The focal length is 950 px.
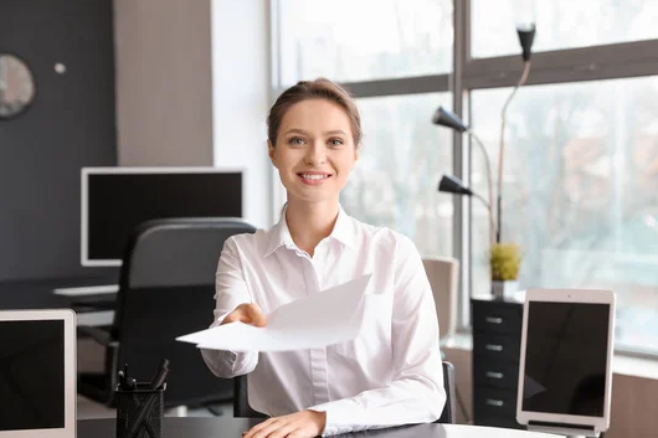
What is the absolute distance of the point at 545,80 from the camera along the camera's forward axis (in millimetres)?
3799

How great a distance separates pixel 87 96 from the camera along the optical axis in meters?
5.53

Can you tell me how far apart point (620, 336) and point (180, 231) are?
1.74 metres

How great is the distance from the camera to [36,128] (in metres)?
5.33

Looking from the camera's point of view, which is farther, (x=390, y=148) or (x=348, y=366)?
(x=390, y=148)

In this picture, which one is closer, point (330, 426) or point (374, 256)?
point (330, 426)

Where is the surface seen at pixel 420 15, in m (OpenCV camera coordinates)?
(0.42, -0.95, 4.42)

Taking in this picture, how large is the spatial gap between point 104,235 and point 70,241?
121 cm

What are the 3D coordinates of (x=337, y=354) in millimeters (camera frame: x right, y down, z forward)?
(16, 267, 1864)

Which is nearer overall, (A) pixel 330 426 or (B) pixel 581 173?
(A) pixel 330 426

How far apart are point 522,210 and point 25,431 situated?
110 inches

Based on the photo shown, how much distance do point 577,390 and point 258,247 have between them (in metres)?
0.77

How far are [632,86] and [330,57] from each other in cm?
181

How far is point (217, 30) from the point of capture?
5.05 m

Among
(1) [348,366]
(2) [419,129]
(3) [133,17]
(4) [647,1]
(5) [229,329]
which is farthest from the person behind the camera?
(3) [133,17]

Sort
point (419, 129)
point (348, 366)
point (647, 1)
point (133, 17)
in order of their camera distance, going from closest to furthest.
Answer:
point (348, 366), point (647, 1), point (419, 129), point (133, 17)

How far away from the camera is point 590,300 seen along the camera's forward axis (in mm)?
1473

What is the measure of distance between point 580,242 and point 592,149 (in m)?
0.37

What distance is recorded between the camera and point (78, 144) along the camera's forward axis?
550 centimetres

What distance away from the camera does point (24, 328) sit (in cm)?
158

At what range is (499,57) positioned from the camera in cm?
399

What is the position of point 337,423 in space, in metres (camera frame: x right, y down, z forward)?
(0.01, 0.35, 1.61)

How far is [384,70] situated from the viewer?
15.2 ft
